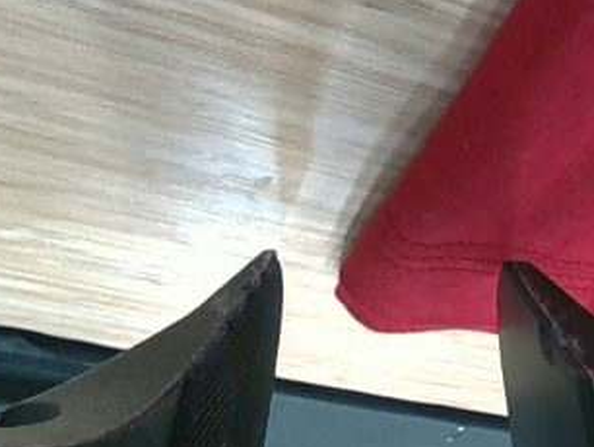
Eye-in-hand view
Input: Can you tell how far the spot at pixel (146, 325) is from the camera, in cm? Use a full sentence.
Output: The distance from the camera to the spot at pixel (146, 325) is 18.9 centimetres.
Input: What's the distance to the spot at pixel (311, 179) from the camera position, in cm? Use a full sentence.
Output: The spot at pixel (311, 179) is at a depth of 15.1 centimetres.
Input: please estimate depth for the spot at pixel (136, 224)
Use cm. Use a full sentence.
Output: The camera is separated from the spot at pixel (136, 224) by 16.4 centimetres.
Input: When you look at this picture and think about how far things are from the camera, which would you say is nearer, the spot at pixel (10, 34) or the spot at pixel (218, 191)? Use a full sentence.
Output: Checking the spot at pixel (10, 34) against the spot at pixel (218, 191), the one with less depth is the spot at pixel (10, 34).
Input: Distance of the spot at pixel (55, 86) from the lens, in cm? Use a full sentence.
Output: Seen from the camera, the spot at pixel (55, 86) lies at a depth of 13.9 centimetres.
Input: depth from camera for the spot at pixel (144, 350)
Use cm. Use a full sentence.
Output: In camera coordinates, the spot at pixel (144, 350) has a depth of 10.3 centimetres.
